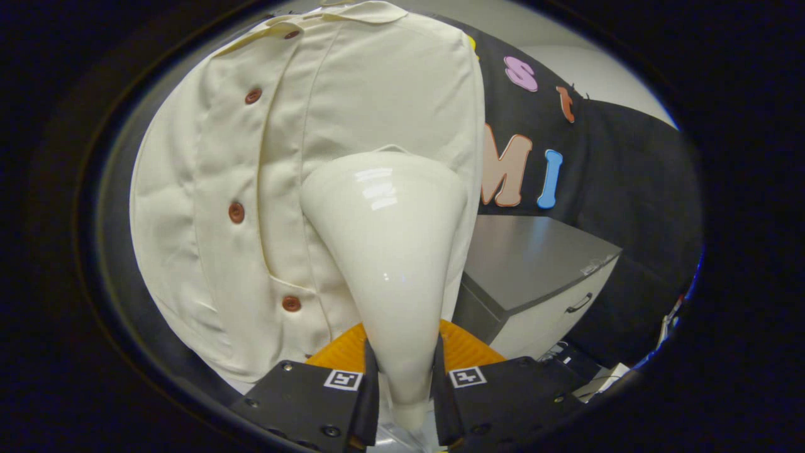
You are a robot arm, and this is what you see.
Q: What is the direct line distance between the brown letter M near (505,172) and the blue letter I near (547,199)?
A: 33.4 cm.
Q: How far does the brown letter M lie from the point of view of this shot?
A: 62.1 cm.
